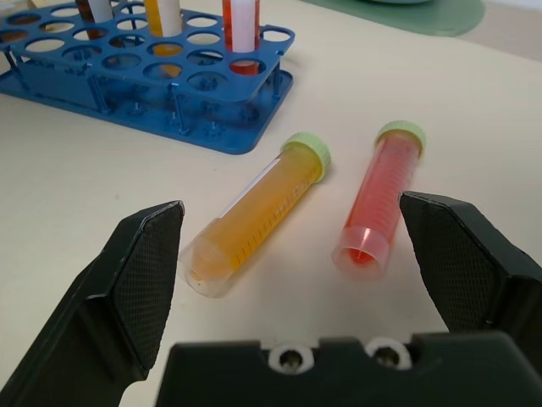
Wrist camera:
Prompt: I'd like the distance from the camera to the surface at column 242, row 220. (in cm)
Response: 17 cm

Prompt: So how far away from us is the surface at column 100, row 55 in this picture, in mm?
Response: 250 mm

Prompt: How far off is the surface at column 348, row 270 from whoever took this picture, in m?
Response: 0.18 m

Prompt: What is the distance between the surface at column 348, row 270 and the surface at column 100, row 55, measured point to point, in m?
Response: 0.24 m

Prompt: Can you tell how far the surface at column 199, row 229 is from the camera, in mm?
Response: 199 mm

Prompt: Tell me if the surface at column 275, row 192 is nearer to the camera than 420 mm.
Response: yes

